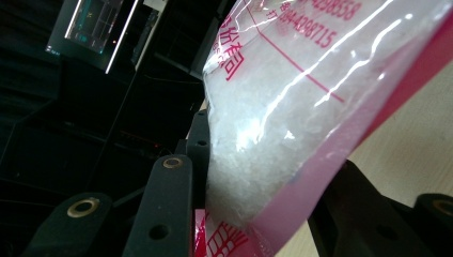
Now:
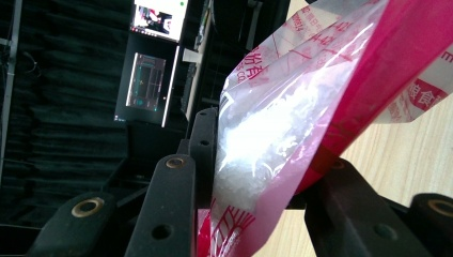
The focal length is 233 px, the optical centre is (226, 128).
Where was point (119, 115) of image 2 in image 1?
[53, 46]
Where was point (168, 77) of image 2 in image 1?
[123, 19]
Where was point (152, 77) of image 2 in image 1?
[103, 14]
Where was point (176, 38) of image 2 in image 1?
out of view
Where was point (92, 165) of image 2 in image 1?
[8, 98]
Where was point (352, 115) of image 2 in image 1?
moved
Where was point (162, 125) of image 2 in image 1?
[106, 72]
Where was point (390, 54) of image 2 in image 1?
out of view
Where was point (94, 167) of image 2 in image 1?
[10, 102]
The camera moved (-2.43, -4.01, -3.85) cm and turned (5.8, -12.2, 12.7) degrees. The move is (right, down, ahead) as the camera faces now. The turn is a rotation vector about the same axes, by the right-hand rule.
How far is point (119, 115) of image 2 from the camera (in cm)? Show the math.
In image 1: (53, 46)
Lens distortion: small
With the camera's turn undone = (53, 46) rotated by (-5.8, 12.2, -12.7) degrees = (114, 109)
Parallax in y = 109 - 115 = -6 px, too small to triangulate
Depth by eye ≈ 161.1 cm
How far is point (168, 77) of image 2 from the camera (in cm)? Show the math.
In image 1: (123, 19)
Lens distortion: small
With the camera's turn undone = (123, 19) rotated by (-5.8, 12.2, -12.7) degrees = (164, 70)
Parallax in y = 70 - 77 = -7 px, too small to triangulate
Depth by eye ≈ 161.3 cm
